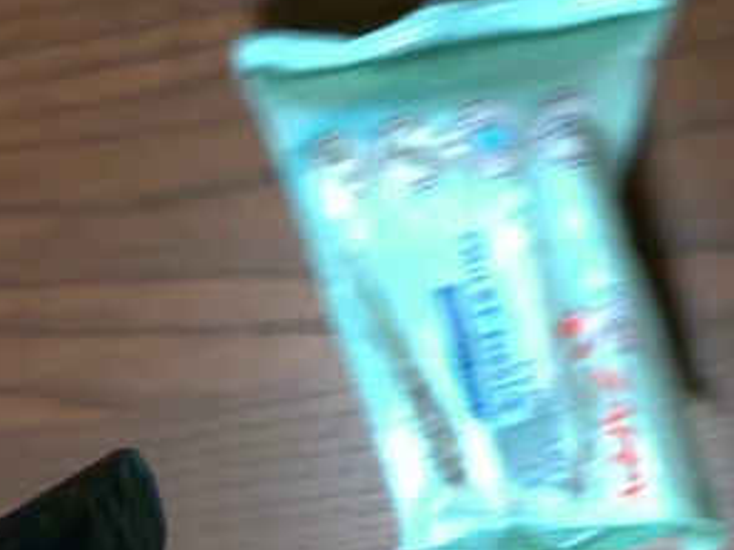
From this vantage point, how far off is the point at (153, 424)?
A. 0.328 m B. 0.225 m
B
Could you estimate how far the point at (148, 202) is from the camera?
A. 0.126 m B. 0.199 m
B
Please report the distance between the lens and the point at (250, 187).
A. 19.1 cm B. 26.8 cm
A
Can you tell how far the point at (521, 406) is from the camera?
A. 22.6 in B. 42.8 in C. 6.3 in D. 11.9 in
C
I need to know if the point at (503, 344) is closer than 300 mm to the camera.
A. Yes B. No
A
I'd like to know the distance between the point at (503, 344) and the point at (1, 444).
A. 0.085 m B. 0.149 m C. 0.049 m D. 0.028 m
B
